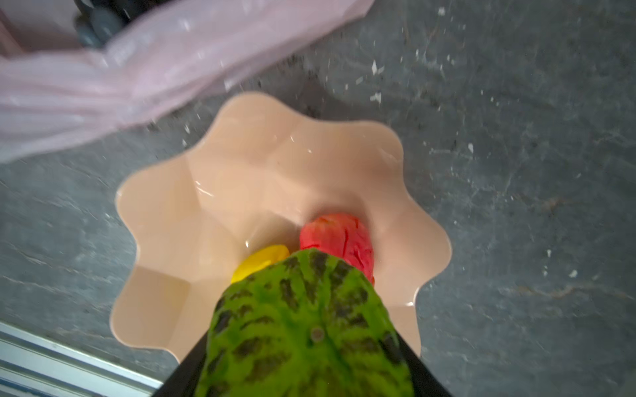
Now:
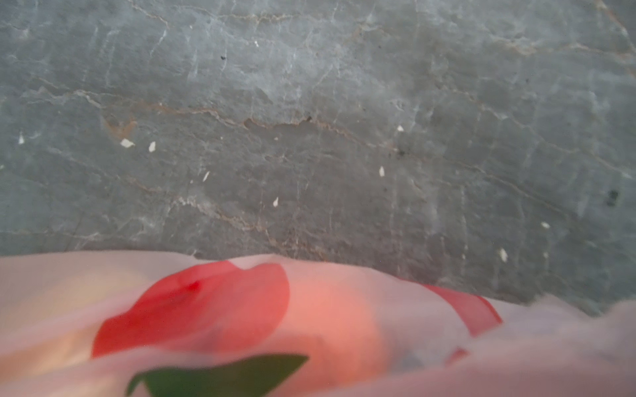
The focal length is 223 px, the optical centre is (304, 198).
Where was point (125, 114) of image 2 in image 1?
out of view
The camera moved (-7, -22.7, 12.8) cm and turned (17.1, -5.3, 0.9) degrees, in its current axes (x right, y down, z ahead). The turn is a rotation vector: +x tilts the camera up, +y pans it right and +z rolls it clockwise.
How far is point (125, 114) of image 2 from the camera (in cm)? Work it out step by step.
In image 1: out of view, so can't triangulate
Depth ≈ 12.3 cm
